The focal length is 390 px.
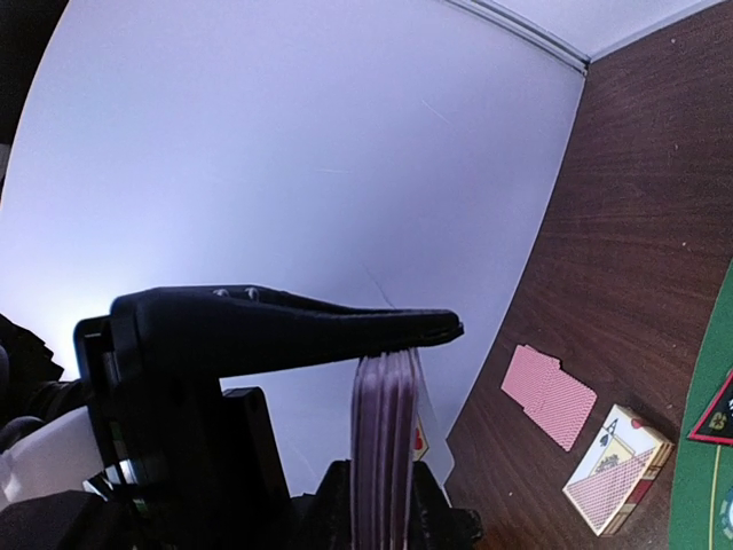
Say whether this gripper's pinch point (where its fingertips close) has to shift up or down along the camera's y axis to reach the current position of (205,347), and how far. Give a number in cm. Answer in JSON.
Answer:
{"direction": "up", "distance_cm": 3.8}

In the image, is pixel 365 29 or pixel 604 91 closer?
pixel 604 91

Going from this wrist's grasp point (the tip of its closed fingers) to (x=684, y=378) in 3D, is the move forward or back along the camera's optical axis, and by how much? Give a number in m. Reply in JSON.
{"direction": "forward", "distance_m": 0.132}

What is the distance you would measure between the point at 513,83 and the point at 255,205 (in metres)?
0.455

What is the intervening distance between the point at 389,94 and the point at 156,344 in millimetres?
550

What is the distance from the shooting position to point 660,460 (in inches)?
8.17

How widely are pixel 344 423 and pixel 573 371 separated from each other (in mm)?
408

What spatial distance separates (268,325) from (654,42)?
553mm

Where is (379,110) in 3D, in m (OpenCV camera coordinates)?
(0.011, -0.241, 0.546)

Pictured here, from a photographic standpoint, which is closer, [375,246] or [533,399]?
[533,399]

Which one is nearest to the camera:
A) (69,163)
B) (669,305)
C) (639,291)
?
(669,305)

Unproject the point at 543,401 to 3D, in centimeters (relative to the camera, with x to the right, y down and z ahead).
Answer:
(19.0, 14.4, 38.8)

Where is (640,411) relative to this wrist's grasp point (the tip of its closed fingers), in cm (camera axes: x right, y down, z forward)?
(22.1, 6.1, 16.3)

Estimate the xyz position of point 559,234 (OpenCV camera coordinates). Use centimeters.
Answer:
(25.0, -5.1, 47.7)

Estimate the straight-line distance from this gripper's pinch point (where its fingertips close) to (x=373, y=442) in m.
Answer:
0.029

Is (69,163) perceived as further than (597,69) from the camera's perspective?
Yes

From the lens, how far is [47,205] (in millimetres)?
521

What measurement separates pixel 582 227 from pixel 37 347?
0.532 metres

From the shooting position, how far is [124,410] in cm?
7.9

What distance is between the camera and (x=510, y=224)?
58.5 centimetres

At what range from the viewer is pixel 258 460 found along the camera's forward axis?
0.125 meters

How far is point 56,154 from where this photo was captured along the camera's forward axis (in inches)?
19.90

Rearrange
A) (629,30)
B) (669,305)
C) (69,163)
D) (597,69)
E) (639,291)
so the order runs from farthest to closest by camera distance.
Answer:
(69,163) → (597,69) → (629,30) → (639,291) → (669,305)

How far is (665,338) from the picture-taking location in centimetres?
25.6

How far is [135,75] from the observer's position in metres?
0.496

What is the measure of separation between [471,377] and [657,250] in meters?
0.409

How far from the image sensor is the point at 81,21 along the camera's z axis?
461mm
